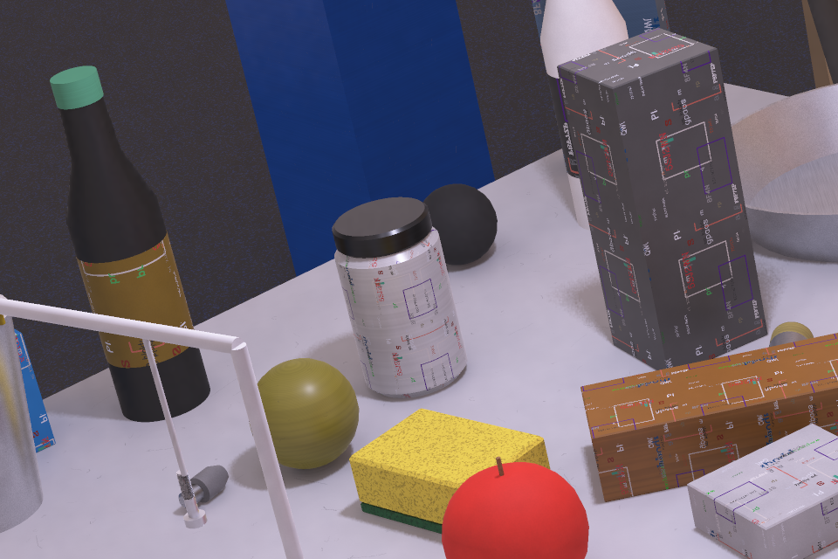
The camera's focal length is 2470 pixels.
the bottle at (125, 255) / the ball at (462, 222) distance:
0.26 meters
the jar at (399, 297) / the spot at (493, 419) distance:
0.10 meters
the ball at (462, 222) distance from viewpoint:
1.69 meters
